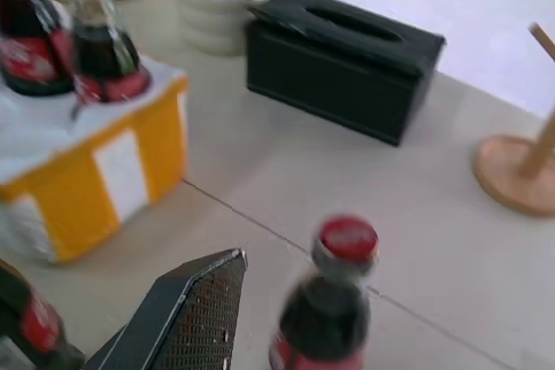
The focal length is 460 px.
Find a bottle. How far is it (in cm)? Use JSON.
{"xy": [315, 357], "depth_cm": 22.7}
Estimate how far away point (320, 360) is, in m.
0.228
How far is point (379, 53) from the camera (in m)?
0.477
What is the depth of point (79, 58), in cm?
31.5
